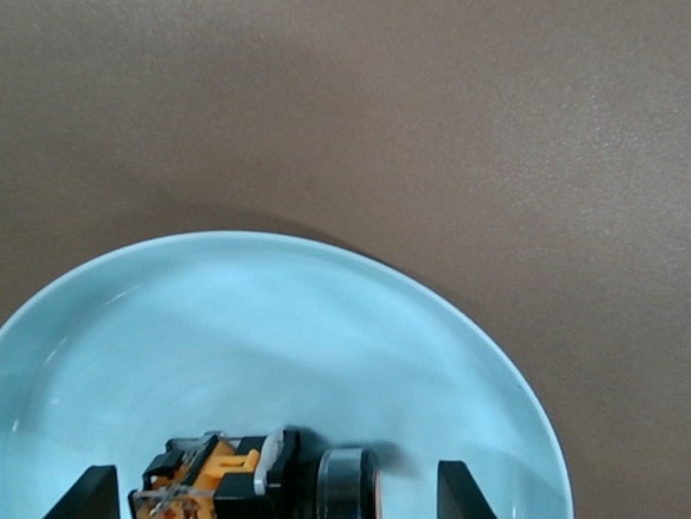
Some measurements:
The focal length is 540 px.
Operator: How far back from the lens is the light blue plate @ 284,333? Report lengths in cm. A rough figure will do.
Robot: The camera is 16cm from the light blue plate @ 284,333.
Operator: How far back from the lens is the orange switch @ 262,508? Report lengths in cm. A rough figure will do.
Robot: The camera is 14cm from the orange switch @ 262,508.
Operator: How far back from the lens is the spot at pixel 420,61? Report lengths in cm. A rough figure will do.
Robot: The camera is 14cm from the spot at pixel 420,61.
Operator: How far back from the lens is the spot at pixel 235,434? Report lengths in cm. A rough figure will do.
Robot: The camera is 16cm from the spot at pixel 235,434.
